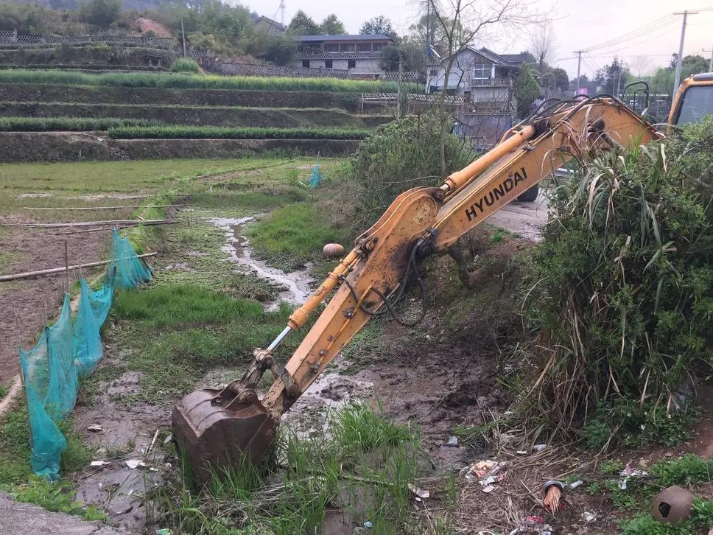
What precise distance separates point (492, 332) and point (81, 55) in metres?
50.0

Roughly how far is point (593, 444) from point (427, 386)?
2.73 meters

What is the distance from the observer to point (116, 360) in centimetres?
820

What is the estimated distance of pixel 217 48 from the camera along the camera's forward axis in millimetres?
61710

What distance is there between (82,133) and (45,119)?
82.6 inches

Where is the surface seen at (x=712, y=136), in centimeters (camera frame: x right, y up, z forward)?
(303, 111, 566)

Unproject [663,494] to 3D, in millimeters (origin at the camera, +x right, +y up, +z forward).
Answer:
(1906, -1412, 4086)

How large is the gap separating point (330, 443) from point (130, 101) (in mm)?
40262

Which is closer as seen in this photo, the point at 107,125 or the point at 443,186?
the point at 443,186

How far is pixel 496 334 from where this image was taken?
793 cm

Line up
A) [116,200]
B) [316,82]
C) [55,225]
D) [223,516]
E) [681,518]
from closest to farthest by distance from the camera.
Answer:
[681,518], [223,516], [55,225], [116,200], [316,82]

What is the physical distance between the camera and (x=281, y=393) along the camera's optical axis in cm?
524

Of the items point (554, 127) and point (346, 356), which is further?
point (346, 356)

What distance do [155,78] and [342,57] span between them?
2265cm

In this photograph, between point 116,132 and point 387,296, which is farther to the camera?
point 116,132

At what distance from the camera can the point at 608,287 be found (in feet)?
17.5

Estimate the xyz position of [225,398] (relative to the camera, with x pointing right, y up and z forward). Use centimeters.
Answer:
(-105, -105, 526)

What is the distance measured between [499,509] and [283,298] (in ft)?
22.5

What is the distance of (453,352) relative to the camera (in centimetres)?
829

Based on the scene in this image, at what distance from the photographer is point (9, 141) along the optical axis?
103 feet

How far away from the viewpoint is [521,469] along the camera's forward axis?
512 centimetres

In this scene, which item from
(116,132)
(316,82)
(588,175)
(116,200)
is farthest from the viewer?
(316,82)

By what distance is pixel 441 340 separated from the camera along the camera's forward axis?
863cm
